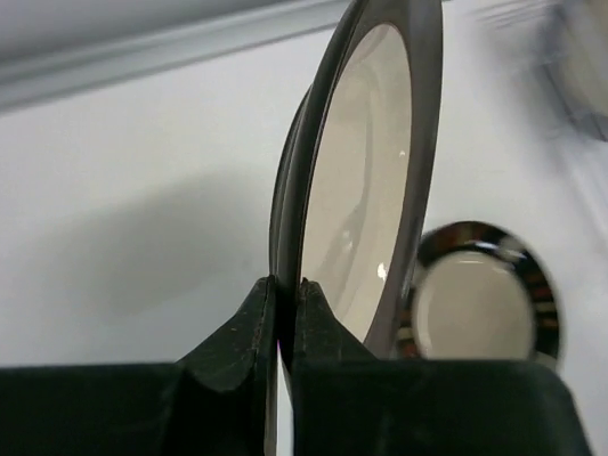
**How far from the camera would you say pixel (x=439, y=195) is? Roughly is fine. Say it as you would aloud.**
Five hundred twenty-nine millimetres.

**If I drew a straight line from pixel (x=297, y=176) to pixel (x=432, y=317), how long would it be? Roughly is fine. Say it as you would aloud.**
Three hundred ninety-eight millimetres.

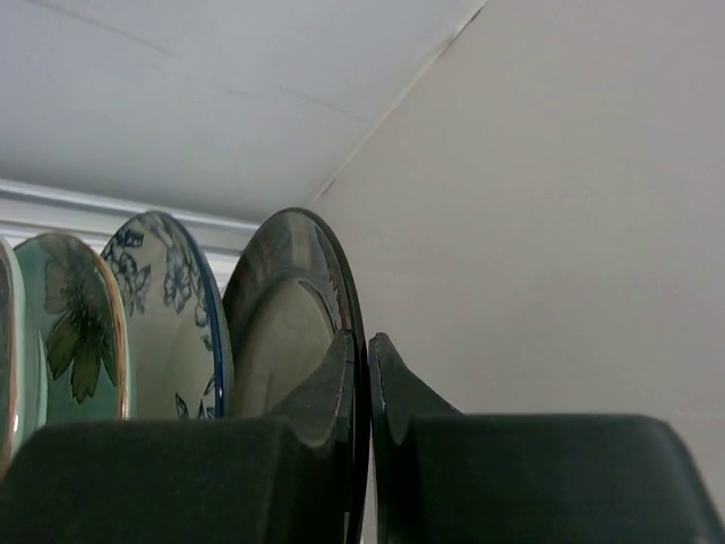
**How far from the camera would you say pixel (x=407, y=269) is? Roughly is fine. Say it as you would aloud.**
Three hundred ninety-three millimetres.

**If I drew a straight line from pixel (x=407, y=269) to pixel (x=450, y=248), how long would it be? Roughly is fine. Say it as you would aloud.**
Fifty millimetres.

